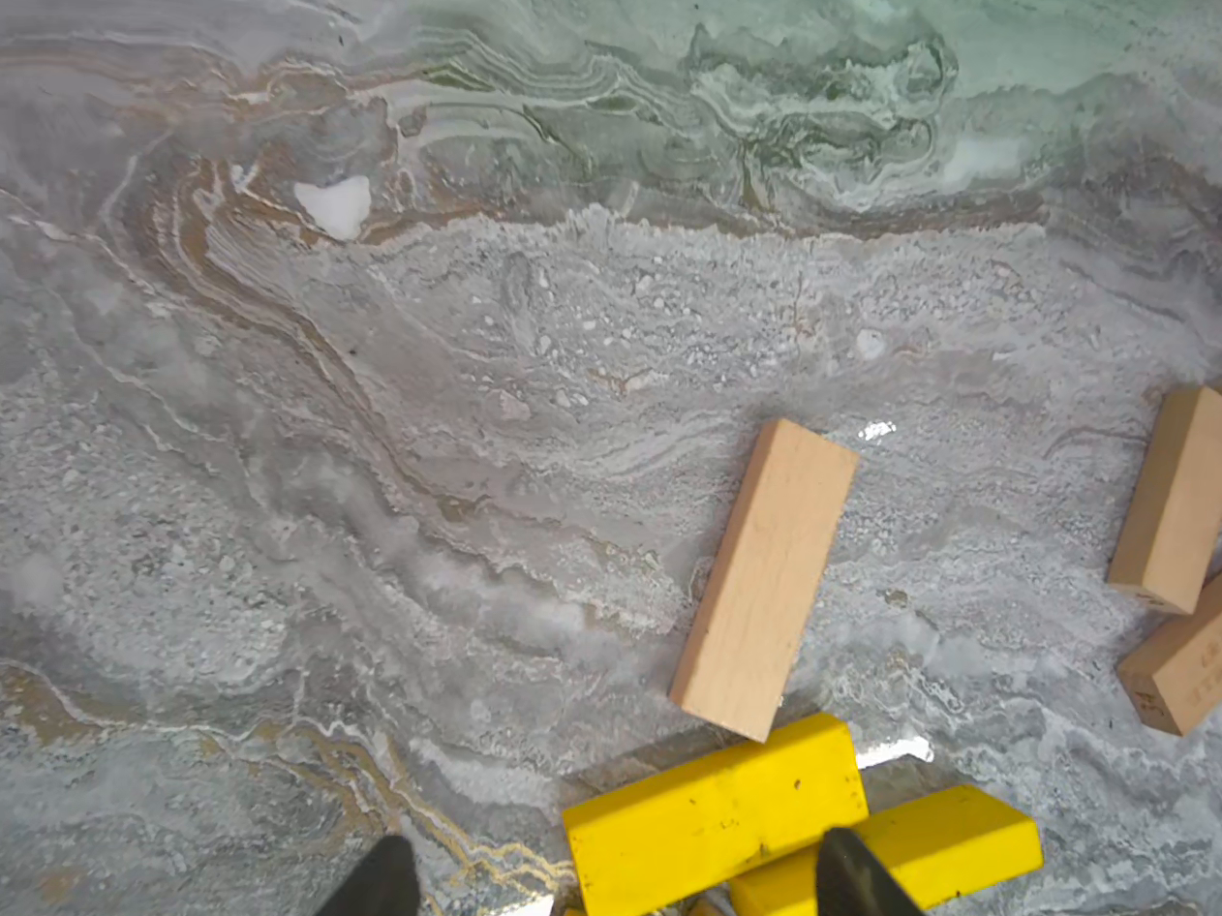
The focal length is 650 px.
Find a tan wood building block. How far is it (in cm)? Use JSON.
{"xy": [1177, 508], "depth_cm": 23.2}
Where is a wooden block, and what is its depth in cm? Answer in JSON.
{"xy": [796, 484], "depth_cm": 20.4}
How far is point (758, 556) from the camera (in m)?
0.201
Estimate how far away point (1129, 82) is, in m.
0.255
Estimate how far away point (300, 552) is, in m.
0.185
